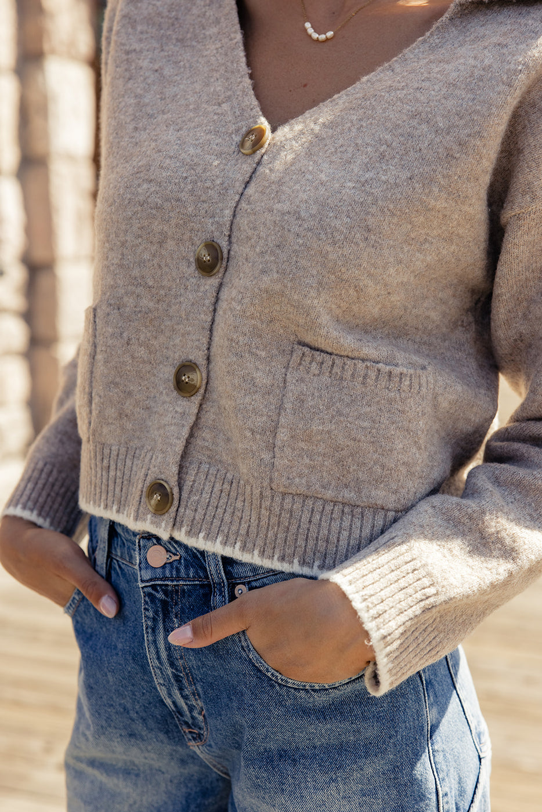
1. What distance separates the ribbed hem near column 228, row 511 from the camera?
approx. 0.841 m
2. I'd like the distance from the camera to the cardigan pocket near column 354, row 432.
approx. 0.816 m
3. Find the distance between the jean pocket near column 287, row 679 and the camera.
approx. 0.800 m
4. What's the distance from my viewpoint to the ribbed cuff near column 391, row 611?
approx. 0.762 m
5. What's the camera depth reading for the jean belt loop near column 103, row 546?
approx. 0.911 m
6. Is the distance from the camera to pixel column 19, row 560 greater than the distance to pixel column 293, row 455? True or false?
true
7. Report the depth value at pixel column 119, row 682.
approx. 0.876 m
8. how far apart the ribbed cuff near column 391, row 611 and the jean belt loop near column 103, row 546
approx. 0.263 m
